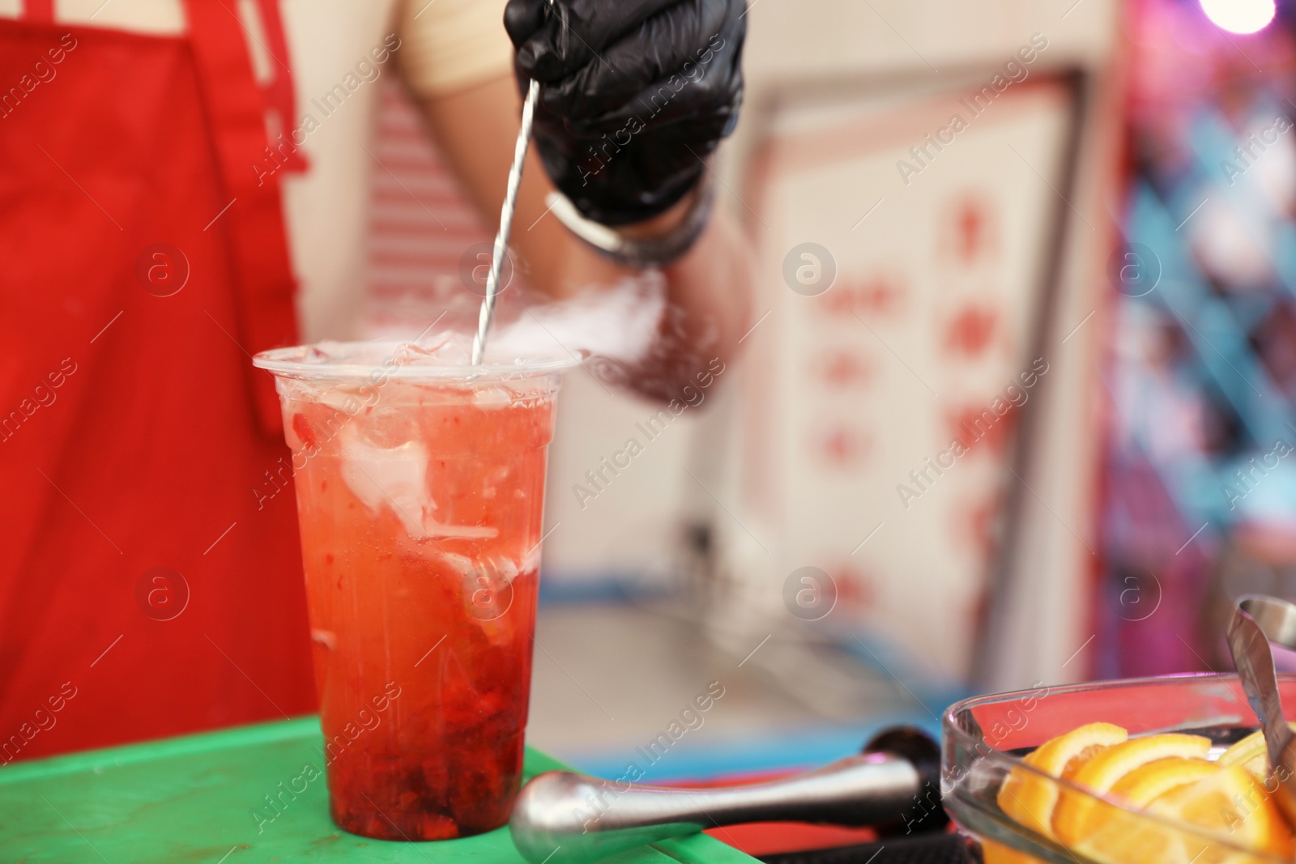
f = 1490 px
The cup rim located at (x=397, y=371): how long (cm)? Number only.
9.8
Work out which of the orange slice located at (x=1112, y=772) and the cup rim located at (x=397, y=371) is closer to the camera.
orange slice
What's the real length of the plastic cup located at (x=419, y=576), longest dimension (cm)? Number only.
15.2
